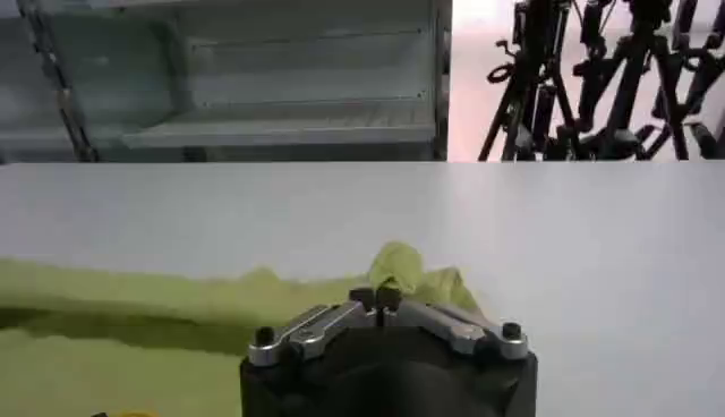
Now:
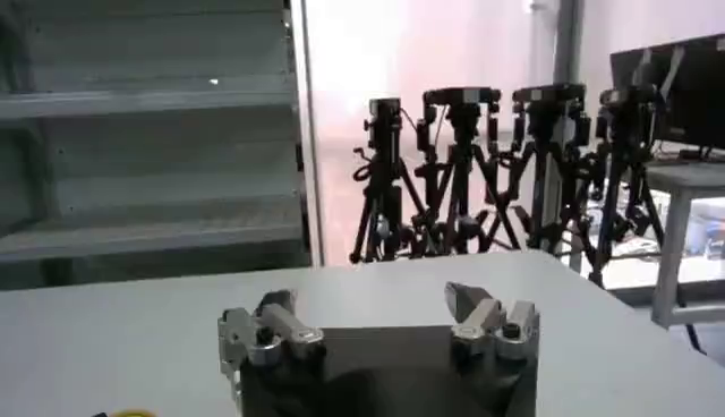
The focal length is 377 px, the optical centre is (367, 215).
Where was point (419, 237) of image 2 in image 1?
[562, 152]
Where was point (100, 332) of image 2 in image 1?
[264, 205]
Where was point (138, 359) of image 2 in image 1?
[310, 234]
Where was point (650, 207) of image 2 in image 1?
out of view
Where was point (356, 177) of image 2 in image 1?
[491, 78]
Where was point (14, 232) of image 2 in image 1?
[162, 122]
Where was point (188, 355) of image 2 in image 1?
[363, 236]
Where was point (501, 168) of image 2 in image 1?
[685, 70]
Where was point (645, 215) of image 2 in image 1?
out of view
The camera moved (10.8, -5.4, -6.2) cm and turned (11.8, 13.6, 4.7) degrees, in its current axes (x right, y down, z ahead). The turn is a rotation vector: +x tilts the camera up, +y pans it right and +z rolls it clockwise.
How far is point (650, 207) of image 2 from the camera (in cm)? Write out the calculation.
In image 1: out of view, so can't triangulate
Depth by eye ~ 121.7 cm
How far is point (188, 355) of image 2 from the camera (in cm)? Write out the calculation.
In image 1: (363, 236)
Lens distortion: small
With the camera's turn undone = (363, 236) rotated by (-11.8, -13.6, -4.7) degrees = (275, 322)
Disparity in x = 275 - 188 = 87 px
Pixels from centre = 275 - 367 = -92 px
Depth = (focal length * move right - pixels from centre * move ahead) / disparity = (377 * 10.8 - (-92) * (-6.2)) / 87 = (4071.6 - 570.4) / 87 = 3501.2 / 87 = 40.2 cm
